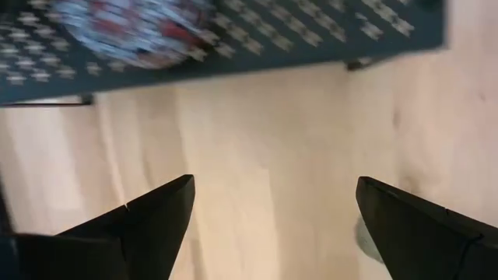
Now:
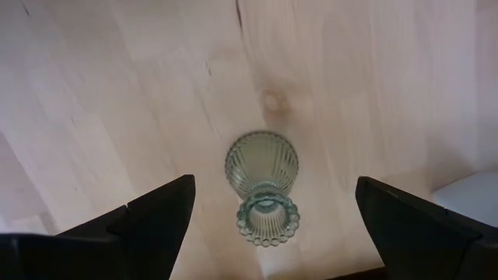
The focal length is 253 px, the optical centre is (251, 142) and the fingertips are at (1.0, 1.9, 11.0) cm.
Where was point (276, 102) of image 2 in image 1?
[410, 184]
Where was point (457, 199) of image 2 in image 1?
out of view
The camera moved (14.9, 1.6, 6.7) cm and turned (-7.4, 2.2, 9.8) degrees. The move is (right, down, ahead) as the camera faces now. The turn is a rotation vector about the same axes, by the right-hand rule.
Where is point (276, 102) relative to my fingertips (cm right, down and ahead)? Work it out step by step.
Same point in image 1: (410, 184)
Lens distortion: small
With the camera's turn undone = (410, 184) rotated by (7.4, -2.2, -9.8) degrees = (398, 125)
Disparity in x = 398 - 276 = 122 px
Pixels from centre = 398 - 251 = 147 px
Depth = (focal length * move right - pixels from centre * move ahead) / disparity = (253 * 14.9 - 147 * 6.7) / 122 = (3769.7 - 984.9) / 122 = 2784.8 / 122 = 22.8 cm
Right of the camera = (x - centre x) * depth / focal length = (276 - 251) * 22.8 / 253 = 2.3 cm
Down from the camera = (y - centre y) * depth / focal length = (102 - 142) * 22.8 / 253 = -3.6 cm
Offset = (right, down, depth) - fingertips = (2.3, -3.6, 22.8) - (1.0, 1.9, 11.0) = (1.3, -5.5, 11.8) cm
If I closed now, would that point be between the fingertips? no
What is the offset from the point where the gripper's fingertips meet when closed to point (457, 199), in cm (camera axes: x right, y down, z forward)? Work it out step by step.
Same point in image 1: out of view, so can't triangulate
Depth by eye ≈ 23.1 cm
Right of the camera ≈ 19.2 cm
Down from the camera ≈ 5.3 cm
Offset = (right, down, depth) - fingertips = (19.2, 5.3, 23.1) - (1.0, 1.9, 11.0) = (18.2, 3.4, 12.1) cm
If I closed now, would that point be between the fingertips? no
